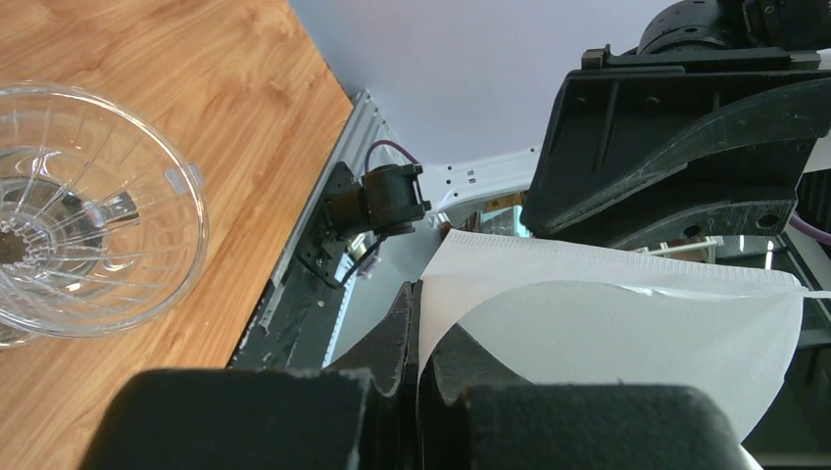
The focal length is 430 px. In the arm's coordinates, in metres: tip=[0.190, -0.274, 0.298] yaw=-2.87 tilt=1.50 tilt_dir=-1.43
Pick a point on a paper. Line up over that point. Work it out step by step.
Paper: at (590, 315)
Where the gripper would land: (28, 375)
Offset right in the picture ≈ 0.005 m
Offset up in the picture ≈ -0.018 m, after correcting for the viewing angle (in raw pixels, the point is above the landing spot)
Picture right, in the arm's axes = (cos(yaw), sin(yaw)) = (cos(-2.87), sin(-2.87)) = (-0.963, -0.268)
Picture up, in the arm's axes = (-sin(yaw), cos(yaw)) = (0.268, -0.963)
Move = offset right × picture right + offset up × picture up = 0.005 × (-0.963, -0.268) + (-0.018) × (0.268, -0.963) = (-0.010, 0.016) m
Goal = tip + move = (0.190, -0.274) + (-0.010, 0.016) = (0.180, -0.258) m
Length of the move = √((-0.010)² + 0.016²) = 0.019 m
Lined up to begin with (within 0.02 m)? 0.019 < 0.02, so yes
